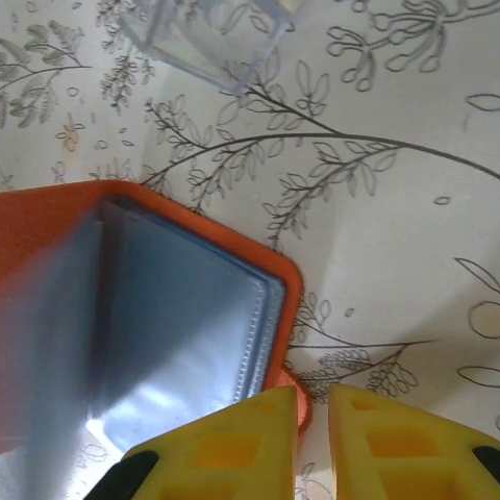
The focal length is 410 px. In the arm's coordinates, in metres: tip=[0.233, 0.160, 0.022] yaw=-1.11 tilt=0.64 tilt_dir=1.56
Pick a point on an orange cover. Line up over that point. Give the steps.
Orange cover: at (17, 223)
Where the gripper would land: (339, 382)
Offset right in the picture: about -0.078 m
Offset up in the picture: about 0.041 m
Picture right, in the arm's axes = (cos(yaw), sin(yaw)) = (cos(-1.11), sin(-1.11)) = (0.445, -0.896)
Picture up, in the arm's axes = (-sin(yaw), cos(yaw)) = (0.896, 0.445)
Move = offset right * picture right + offset up * picture up = -0.078 * (0.445, -0.896) + 0.041 * (0.896, 0.445) = (0.002, 0.088) m
New position = tip + move = (0.233, 0.160) + (0.002, 0.088) = (0.235, 0.248) m
Length of the move = sqrt(0.002^2 + 0.088^2) = 0.088 m
Lined up already (within 0.02 m)? 0.088 >= 0.02, so no
